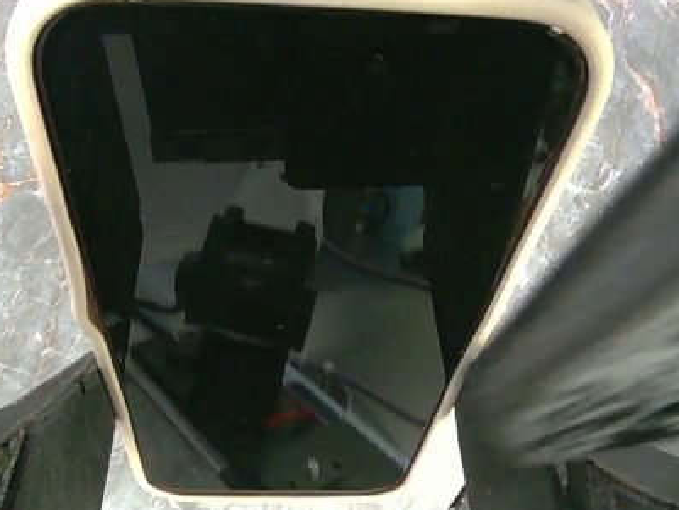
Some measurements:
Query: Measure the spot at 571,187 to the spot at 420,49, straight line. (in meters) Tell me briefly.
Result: They're about 0.386 metres apart.
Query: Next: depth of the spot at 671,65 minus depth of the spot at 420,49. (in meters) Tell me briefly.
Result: By about 0.407 metres.
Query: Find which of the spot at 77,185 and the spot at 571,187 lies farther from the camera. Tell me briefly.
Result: The spot at 571,187 is farther.
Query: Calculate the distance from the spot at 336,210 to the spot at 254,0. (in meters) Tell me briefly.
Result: I'd say 0.036 metres.
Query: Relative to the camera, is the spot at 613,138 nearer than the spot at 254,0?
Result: nope
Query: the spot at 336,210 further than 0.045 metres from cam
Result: yep
